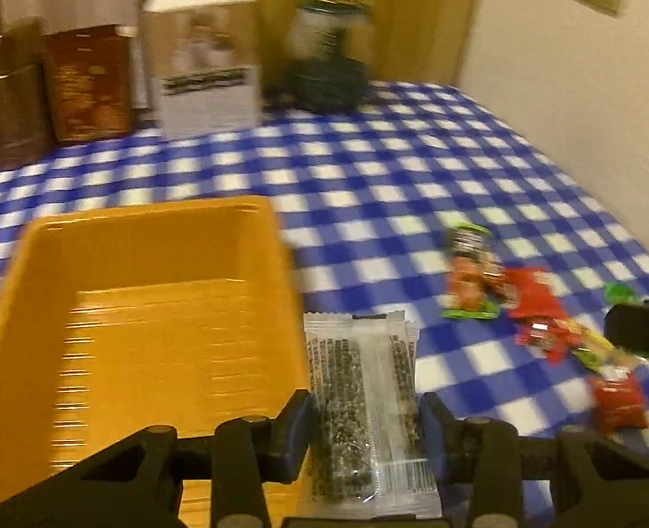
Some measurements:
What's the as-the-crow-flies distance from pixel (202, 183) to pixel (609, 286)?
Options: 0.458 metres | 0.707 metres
0.458 metres
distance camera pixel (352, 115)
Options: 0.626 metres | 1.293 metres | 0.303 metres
0.626 metres
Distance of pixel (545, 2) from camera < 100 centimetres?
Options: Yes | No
Yes
